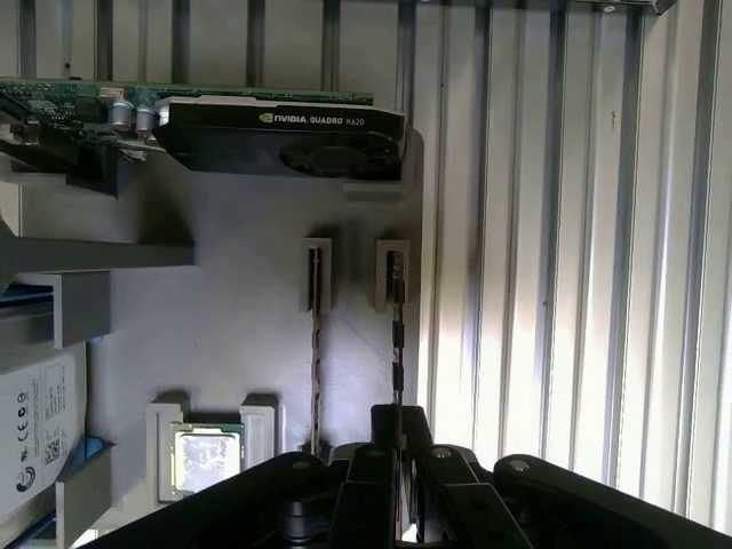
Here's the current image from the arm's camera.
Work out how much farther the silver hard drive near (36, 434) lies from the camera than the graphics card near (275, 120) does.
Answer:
4.1 centimetres
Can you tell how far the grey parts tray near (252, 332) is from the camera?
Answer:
23.3 centimetres
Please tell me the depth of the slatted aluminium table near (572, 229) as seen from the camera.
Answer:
23.7 centimetres
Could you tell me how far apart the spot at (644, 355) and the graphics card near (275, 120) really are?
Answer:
22.3 centimetres
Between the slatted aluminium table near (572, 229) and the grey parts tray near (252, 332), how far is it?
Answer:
17.6 centimetres
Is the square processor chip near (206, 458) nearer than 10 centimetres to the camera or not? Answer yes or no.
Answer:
no
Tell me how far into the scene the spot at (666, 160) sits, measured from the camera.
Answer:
23.6 centimetres
